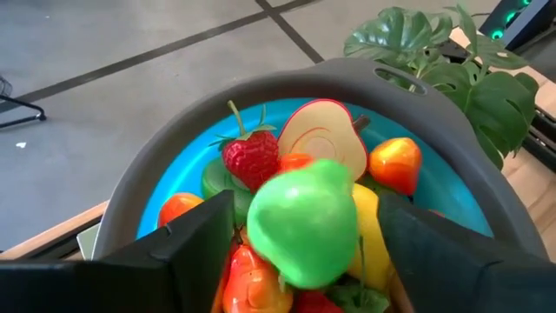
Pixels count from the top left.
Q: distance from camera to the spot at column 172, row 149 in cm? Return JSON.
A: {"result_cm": 14.9}
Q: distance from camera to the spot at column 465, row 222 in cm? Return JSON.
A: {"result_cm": 15.8}
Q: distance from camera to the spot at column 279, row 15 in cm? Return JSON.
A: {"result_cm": 196.5}
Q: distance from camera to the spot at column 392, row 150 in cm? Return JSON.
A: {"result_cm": 16.2}
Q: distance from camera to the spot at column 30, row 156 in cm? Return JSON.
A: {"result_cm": 128.4}
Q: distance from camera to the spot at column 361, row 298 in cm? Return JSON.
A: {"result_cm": 13.1}
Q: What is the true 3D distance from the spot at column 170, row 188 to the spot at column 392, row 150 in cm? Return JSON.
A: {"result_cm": 12.6}
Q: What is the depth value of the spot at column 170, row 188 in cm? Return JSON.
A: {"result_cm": 15.1}
